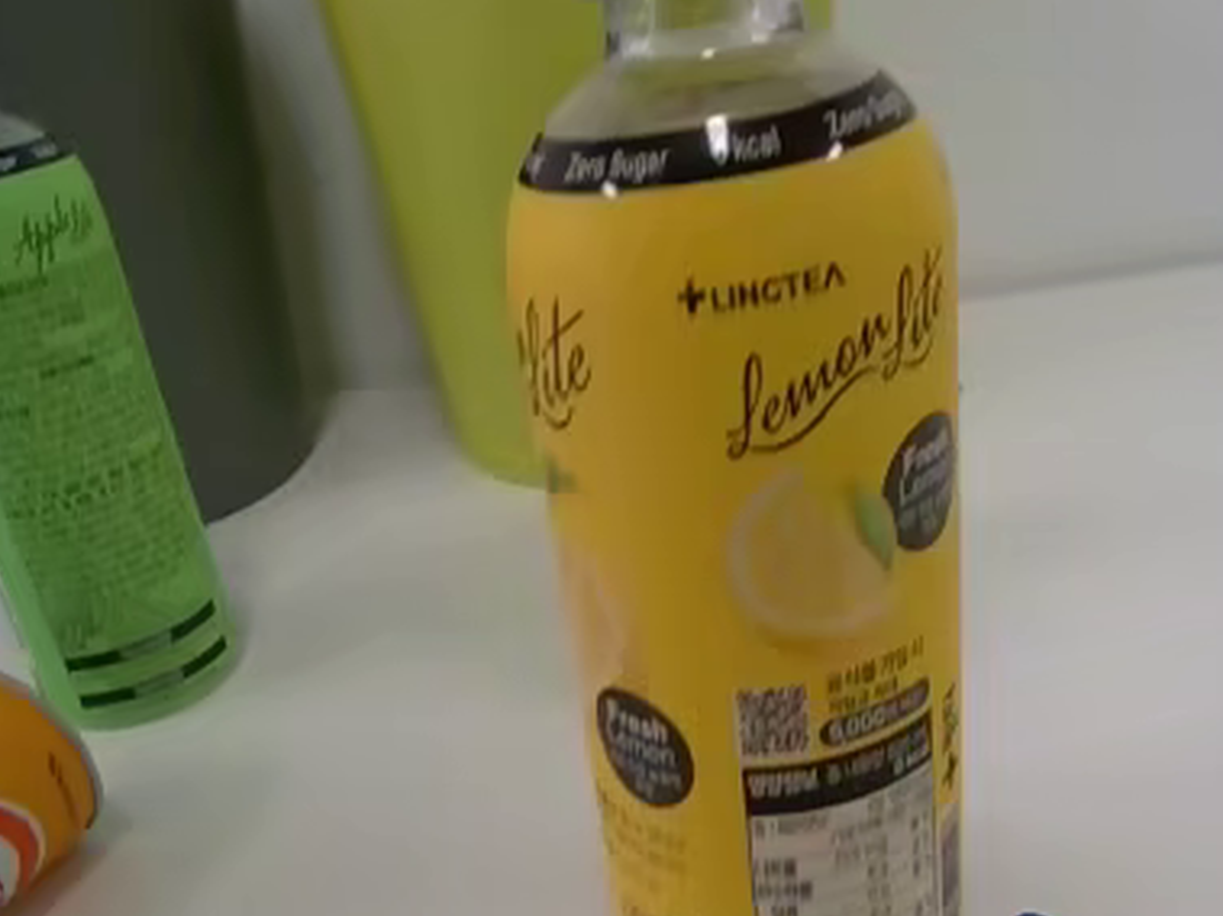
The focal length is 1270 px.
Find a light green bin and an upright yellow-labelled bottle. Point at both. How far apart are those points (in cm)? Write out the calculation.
Light green bin: pixel (466, 146), depth ~ 43.3 cm
Upright yellow-labelled bottle: pixel (737, 501), depth ~ 16.7 cm
Difference in the image plane ~ 15.1 cm
Depth difference = 43.3 - 16.7 = 26.6 cm
Straight-line distance = sqrt(difference in the image plane**2 + depth difference**2) = sqrt(15.1**2 + 26.6**2) = 30.6 cm
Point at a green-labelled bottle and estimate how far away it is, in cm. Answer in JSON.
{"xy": [43, 411], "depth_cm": 33.8}
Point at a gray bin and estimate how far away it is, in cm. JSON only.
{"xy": [198, 211], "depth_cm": 47.6}
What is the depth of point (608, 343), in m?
0.162
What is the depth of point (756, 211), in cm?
15.1
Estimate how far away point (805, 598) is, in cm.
17.4
